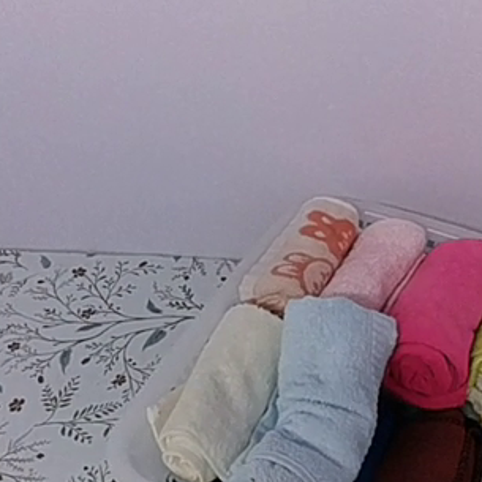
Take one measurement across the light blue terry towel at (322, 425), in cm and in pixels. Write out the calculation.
True span: about 6.9 cm
Endpoints: (274, 405), (369, 444)
Span in the image = sqrt((369 - 274)^2 + (444 - 405)^2) = 103 px
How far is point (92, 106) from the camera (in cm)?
49.8
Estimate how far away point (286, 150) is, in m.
0.516
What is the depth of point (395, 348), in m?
0.374
